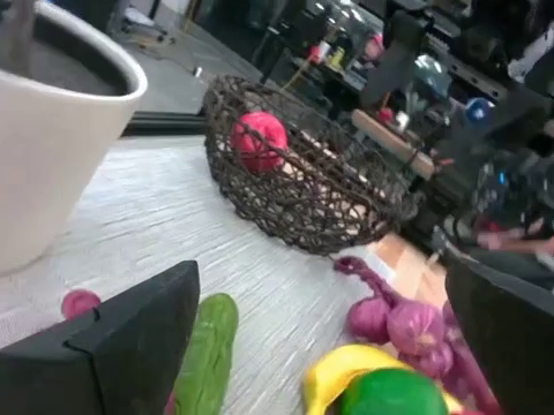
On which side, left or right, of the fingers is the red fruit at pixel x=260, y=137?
Left
